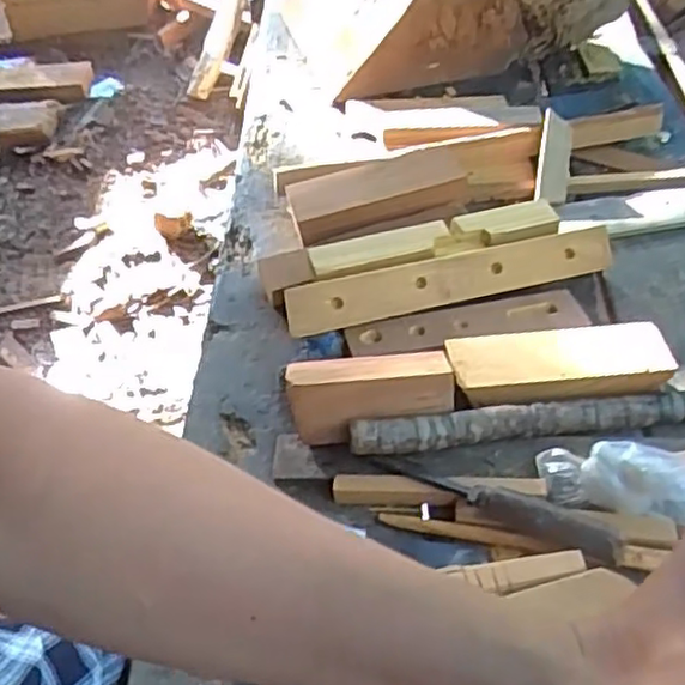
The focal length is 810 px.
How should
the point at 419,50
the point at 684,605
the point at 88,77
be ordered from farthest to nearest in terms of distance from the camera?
the point at 88,77 → the point at 419,50 → the point at 684,605

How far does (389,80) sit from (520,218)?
1.288 ft

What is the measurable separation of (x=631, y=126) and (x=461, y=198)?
0.924ft

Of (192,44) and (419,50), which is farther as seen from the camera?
(192,44)

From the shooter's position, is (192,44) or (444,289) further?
(192,44)

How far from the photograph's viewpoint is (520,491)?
71.2 centimetres

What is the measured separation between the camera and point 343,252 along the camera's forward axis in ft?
2.91

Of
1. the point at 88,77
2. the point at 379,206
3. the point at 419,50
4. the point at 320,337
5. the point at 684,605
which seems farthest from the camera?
the point at 88,77

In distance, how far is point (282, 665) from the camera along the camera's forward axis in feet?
0.82

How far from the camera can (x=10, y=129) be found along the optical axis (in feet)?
7.51

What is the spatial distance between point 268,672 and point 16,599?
8.2cm

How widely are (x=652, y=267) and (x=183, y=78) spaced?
177.3 centimetres

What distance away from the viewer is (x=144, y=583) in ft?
0.81

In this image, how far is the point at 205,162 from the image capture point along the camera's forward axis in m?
2.14

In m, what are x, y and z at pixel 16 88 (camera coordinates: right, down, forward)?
(-0.909, -0.711, 2.341)

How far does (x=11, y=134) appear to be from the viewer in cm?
228.6

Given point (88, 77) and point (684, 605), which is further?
point (88, 77)

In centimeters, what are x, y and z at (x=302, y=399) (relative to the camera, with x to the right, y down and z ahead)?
(-3.6, 5.2, 73.4)

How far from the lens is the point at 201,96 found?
91.79 inches

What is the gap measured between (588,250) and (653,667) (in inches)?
27.67

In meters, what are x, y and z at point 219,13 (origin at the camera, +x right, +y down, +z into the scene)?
(-0.353, -0.953, 2.395)

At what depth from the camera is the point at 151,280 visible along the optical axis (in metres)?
1.90

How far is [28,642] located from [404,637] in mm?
448
